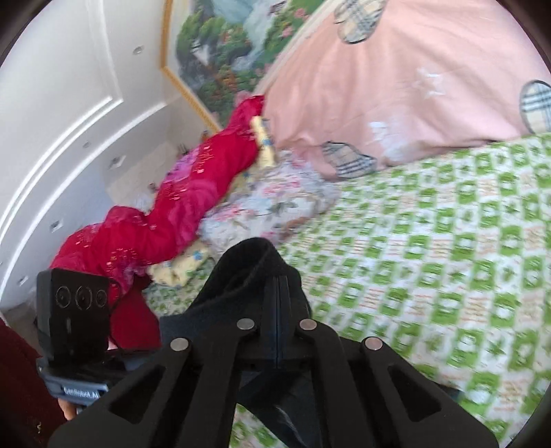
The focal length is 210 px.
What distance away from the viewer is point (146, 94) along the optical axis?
152.5 centimetres

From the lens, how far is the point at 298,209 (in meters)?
0.604

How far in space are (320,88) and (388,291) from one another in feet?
1.494

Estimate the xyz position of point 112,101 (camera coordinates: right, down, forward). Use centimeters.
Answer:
(-145.5, -113.4, 123.9)

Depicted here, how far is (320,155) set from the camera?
2.052ft

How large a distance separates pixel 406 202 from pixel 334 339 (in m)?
0.359

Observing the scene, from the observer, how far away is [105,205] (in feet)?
7.955

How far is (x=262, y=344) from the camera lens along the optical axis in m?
0.073

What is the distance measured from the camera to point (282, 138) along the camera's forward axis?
63.1 centimetres

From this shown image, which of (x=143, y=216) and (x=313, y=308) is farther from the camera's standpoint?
(x=143, y=216)

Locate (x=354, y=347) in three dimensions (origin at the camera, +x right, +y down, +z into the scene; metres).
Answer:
(0.031, 0.046, 0.067)

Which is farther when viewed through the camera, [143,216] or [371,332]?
[143,216]

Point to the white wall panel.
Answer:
[69, 121]

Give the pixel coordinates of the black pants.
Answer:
(255, 265)

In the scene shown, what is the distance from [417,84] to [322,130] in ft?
0.963

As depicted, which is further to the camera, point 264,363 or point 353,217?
point 353,217

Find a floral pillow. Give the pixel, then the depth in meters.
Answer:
[269,203], 0.633 meters

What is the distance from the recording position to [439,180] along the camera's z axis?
286 mm

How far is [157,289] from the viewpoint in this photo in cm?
69.1

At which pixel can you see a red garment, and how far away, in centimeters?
(165,214), 62.4 centimeters
